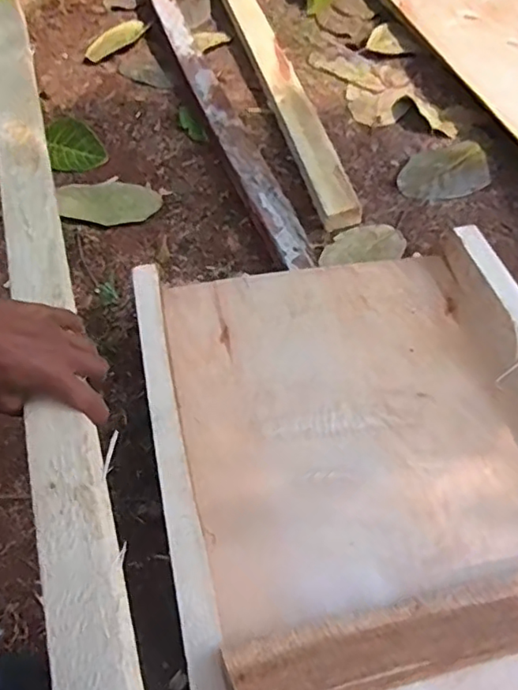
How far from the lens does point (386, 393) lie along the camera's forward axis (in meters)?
0.750

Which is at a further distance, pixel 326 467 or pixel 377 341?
pixel 377 341

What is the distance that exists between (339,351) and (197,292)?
8.45 inches

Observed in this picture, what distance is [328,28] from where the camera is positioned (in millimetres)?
1396

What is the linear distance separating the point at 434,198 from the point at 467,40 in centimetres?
48.4

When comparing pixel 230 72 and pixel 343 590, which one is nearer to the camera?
pixel 343 590

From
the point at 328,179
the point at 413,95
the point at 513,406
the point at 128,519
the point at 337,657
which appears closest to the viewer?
the point at 337,657

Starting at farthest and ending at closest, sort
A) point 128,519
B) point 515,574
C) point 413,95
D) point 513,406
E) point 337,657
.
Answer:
1. point 413,95
2. point 513,406
3. point 128,519
4. point 515,574
5. point 337,657

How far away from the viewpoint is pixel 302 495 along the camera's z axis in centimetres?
67.0

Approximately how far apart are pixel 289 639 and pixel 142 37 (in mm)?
1330

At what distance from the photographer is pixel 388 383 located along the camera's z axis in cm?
75.9

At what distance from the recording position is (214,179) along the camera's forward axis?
105.2 centimetres

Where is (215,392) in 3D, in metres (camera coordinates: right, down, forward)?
(-0.058, 0.063, 0.734)

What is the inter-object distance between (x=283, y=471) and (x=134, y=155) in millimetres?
706

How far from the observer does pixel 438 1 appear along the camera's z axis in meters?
1.404

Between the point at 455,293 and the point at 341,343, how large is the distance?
182mm

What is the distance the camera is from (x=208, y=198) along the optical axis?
1035mm

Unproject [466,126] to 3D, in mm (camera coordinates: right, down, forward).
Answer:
(378, -405, 1178)

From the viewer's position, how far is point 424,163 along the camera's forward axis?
1.107m

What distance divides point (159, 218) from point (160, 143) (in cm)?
19.9

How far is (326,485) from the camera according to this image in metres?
0.680

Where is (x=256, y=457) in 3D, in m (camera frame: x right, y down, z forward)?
(-0.006, 0.138, 0.690)

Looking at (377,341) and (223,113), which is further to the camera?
(223,113)
